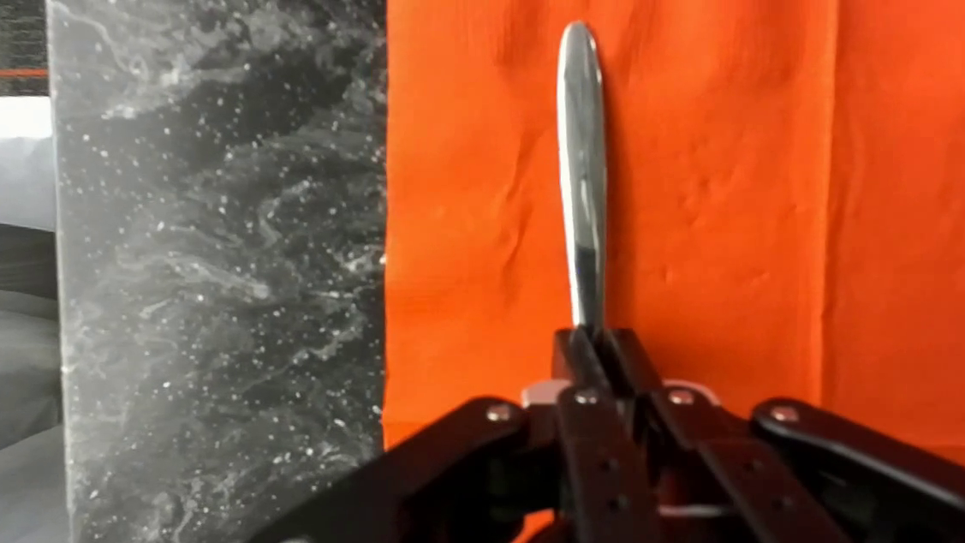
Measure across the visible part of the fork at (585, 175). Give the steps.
Actual size ≈ 1.3 cm
Opposite edges: (560, 177), (607, 174)
Apparent size = √((607 − 560)² + (177 − 174)²) = 47 px
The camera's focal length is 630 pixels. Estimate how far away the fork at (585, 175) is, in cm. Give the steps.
Distance from the camera = focal length × actual size ÷ apparent size = 630 × 1.3 ÷ 47 = 17.4 cm
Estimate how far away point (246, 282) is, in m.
0.184
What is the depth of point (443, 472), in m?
0.102
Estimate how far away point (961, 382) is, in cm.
17.6
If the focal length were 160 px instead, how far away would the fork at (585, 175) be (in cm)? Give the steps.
Distance from the camera = focal length × actual size ÷ apparent size = 160 × 1.3 ÷ 47 = 4.4 cm
